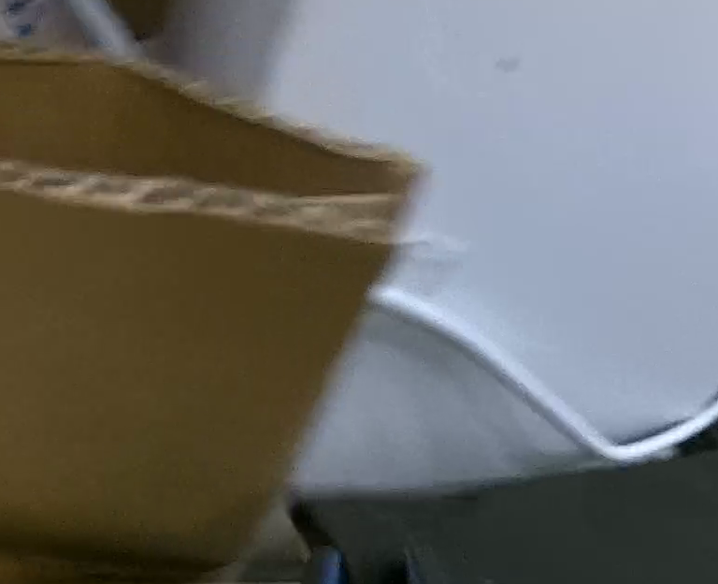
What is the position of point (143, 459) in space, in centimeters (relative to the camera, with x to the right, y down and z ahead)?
(-6.1, 4.6, 18.3)

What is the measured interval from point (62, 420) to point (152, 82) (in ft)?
0.283

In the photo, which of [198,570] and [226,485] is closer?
[226,485]

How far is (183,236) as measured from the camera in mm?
111

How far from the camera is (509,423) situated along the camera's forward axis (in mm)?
256

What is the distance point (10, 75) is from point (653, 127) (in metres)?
0.161

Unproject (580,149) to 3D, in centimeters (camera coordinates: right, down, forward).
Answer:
(5.9, -3.9, 17.6)

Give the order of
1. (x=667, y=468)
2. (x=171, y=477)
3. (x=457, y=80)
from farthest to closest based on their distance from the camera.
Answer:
1. (x=667, y=468)
2. (x=171, y=477)
3. (x=457, y=80)

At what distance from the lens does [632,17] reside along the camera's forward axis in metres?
0.149

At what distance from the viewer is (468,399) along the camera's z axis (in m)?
0.241

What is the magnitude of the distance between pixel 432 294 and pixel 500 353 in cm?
3.8

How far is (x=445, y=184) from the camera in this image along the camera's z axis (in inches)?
6.94

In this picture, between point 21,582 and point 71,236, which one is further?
point 21,582

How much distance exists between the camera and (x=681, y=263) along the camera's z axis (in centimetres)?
21.8

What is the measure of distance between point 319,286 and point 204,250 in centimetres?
2.3

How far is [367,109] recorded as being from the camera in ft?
0.510

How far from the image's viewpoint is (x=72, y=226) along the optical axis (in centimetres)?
10.7

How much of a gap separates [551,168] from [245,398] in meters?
0.100

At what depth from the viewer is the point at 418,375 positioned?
8.88 inches

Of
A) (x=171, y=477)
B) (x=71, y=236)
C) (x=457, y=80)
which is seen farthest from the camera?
(x=171, y=477)

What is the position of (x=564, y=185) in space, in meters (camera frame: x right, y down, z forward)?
(0.056, -0.030, 0.184)

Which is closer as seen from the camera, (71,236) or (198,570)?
(71,236)

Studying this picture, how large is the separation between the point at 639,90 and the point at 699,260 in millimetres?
81
